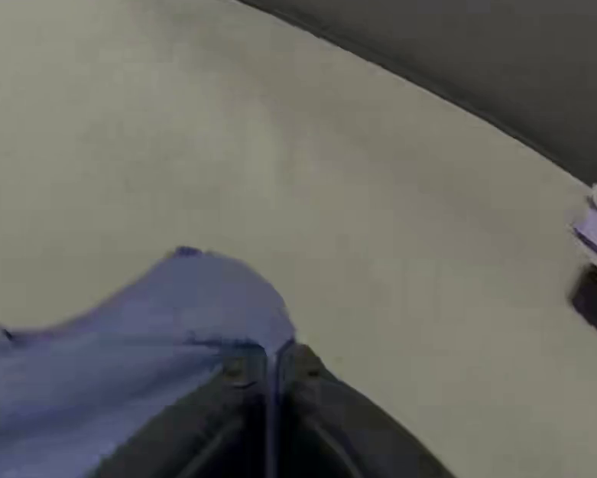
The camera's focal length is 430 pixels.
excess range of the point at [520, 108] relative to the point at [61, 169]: 20.0 centimetres
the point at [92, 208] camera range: 38.6 centimetres
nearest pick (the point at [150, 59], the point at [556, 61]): the point at [556, 61]
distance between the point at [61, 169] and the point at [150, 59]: 29.9 centimetres
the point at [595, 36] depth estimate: 48.0 centimetres
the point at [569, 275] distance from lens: 45.2 centimetres
